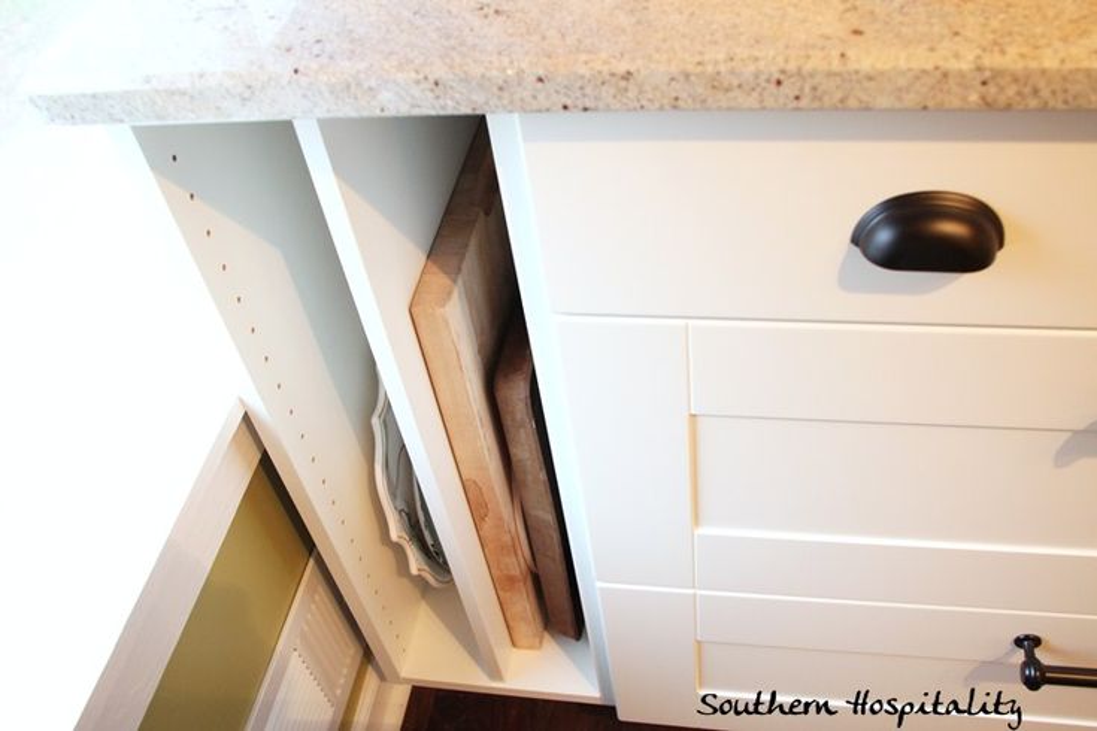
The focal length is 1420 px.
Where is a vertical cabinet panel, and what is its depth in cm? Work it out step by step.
Position in the image: (291, 348)
Edge pixels: (215, 129), (403, 661)
Apparent size = sqrt((403 - 215)^2 + (661 - 129)^2) = 564 px
Physical size: about 67.2 cm
Depth = focal length * physical size / apparent size = 1420 * 67.2 / 564 = 169.2 cm
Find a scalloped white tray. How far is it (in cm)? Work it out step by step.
Position in the image: (405, 499)
Edge pixels: (378, 379), (433, 585)
Apparent size = sqrt((433 - 378)^2 + (585 - 379)^2) = 213 px
Physical size: about 29.8 cm
Depth = focal length * physical size / apparent size = 1420 * 29.8 / 213 = 198.7 cm
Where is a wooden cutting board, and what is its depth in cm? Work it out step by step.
Position in the image: (469, 361)
Edge pixels: (482, 124), (514, 643)
Apparent size = sqrt((514 - 482)^2 + (643 - 124)^2) = 520 px
Physical size: about 63.9 cm
Depth = focal length * physical size / apparent size = 1420 * 63.9 / 520 = 174.5 cm
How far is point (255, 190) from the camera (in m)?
1.575
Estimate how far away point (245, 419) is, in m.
1.655
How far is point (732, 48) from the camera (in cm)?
122.7
